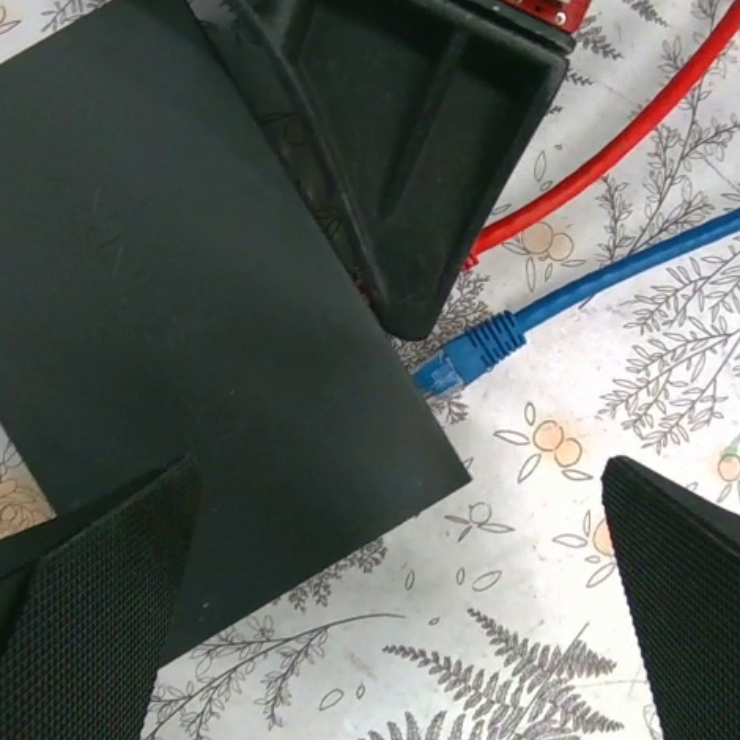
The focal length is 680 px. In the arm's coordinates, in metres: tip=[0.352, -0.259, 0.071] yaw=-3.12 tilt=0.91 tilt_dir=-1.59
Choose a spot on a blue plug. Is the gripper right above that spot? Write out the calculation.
Blue plug: pixel (469, 353)
Going straight down, the gripper lands at: (399, 453)
Error right in the picture ≈ 0.021 m
Error up in the picture ≈ 0.028 m
Picture right, in the arm's axes = (cos(yaw), sin(yaw)) = (cos(-3.12), sin(-3.12)) = (-1.000, -0.022)
Picture up, in the arm's axes = (-sin(yaw), cos(yaw)) = (0.022, -1.000)
Move = error right * picture right + error up * picture up = 0.021 * (-1.000, -0.022) + 0.028 * (0.022, -1.000) = (-0.020, -0.028) m
Goal = tip + move = (0.352, -0.259) + (-0.020, -0.028) = (0.332, -0.287) m
Length of the move = sqrt((-0.020)^2 + (-0.028)^2) = 0.034 m
Lined up (within 0.02 m)? 0.034 >= 0.02, so no
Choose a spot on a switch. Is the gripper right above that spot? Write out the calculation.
Switch: pixel (137, 295)
Going straight down, the gripper lands at: (399, 453)
Error right in the picture ≈ -0.069 m
Error up in the picture ≈ 0.042 m
Picture right, in the arm's axes = (cos(yaw), sin(yaw)) = (cos(-3.12), sin(-3.12)) = (-1.000, -0.022)
Picture up, in the arm's axes = (-sin(yaw), cos(yaw)) = (0.022, -1.000)
Move = error right * picture right + error up * picture up = -0.069 * (-1.000, -0.022) + 0.042 * (0.022, -1.000) = (0.070, -0.040) m
Goal = tip + move = (0.352, -0.259) + (0.070, -0.040) = (0.422, -0.299) m
Length of the move = sqrt(0.070^2 + (-0.040)^2) = 0.081 m
Lined up (within 0.02 m)? 0.081 >= 0.02, so no
